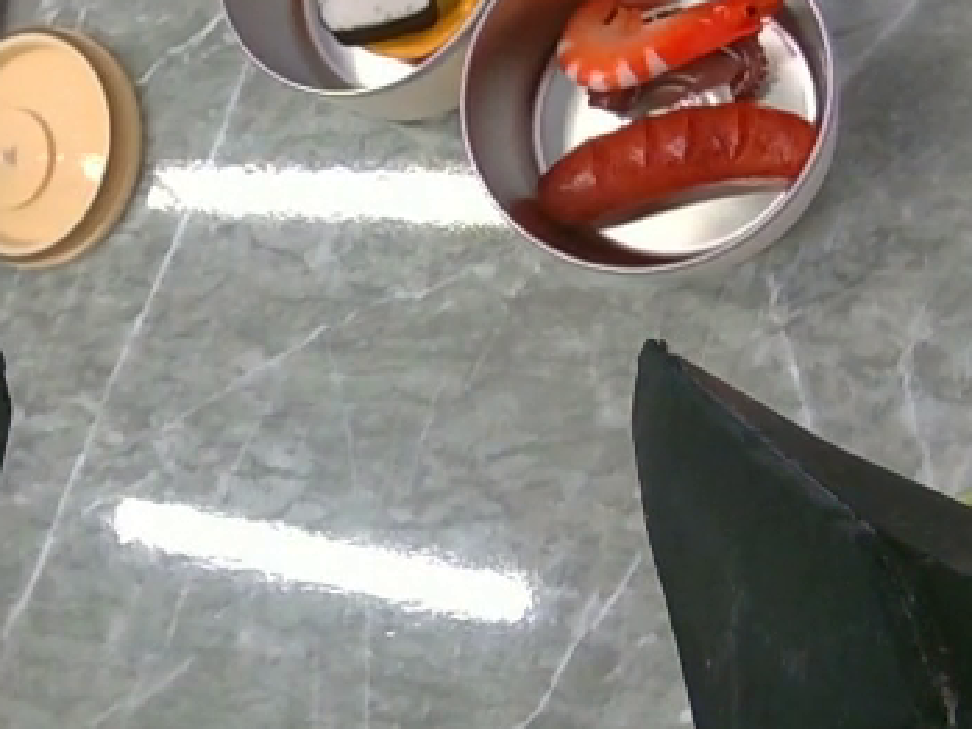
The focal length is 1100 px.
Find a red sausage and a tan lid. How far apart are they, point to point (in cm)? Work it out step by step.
Red sausage: pixel (650, 159), depth ~ 36.7 cm
Tan lid: pixel (37, 151), depth ~ 51.2 cm
Gap in the image plane ~ 24.7 cm
Depth gap = 51.2 - 36.7 = 14.5 cm
Total distance = sqrt(gap in the image plane**2 + depth gap**2) = sqrt(24.7**2 + 14.5**2) = 28.6 cm
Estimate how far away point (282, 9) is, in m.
0.444
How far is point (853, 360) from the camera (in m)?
0.367
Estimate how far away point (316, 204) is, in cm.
46.0
